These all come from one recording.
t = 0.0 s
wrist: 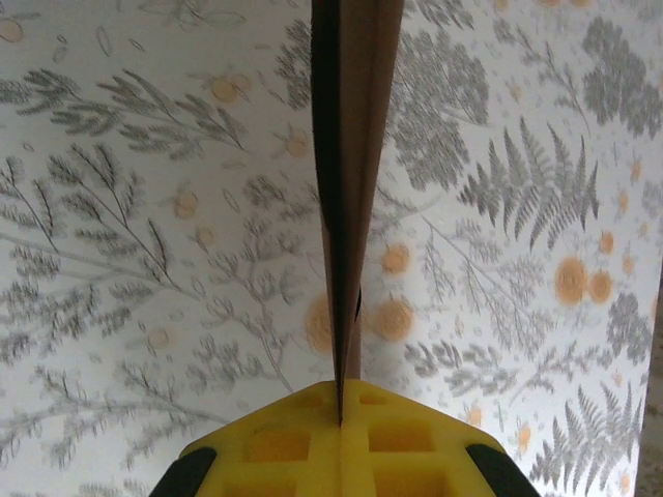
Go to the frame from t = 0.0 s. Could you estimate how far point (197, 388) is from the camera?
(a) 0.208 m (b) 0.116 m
(a)
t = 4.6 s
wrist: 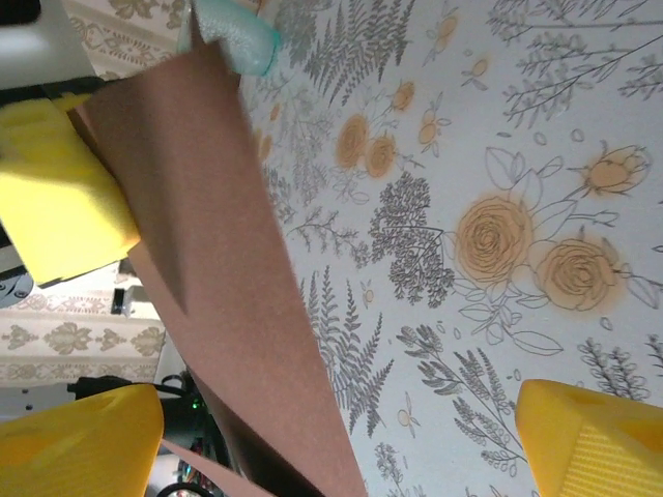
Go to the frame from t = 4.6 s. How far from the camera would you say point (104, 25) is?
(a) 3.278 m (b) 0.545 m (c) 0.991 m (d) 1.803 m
(b)
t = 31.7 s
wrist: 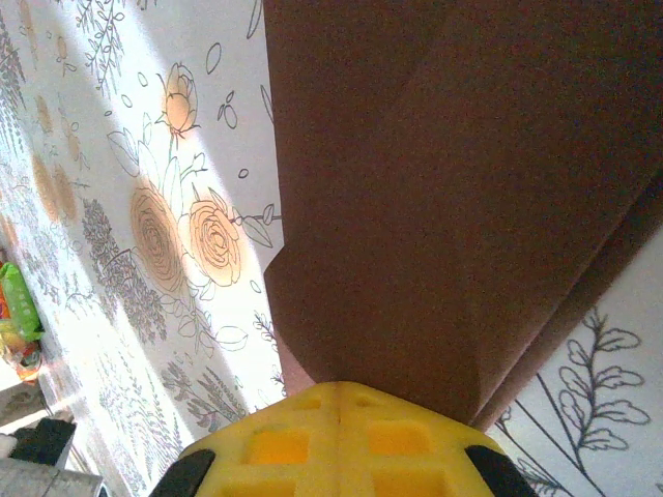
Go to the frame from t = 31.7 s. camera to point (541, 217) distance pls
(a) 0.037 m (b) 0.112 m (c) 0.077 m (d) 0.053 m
(d)
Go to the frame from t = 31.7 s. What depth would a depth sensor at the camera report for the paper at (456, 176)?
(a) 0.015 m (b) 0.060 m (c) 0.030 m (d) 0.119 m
(b)
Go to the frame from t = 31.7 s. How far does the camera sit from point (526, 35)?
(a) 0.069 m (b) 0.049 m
(b)
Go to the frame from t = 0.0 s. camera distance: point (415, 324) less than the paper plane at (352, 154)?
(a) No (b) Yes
(a)
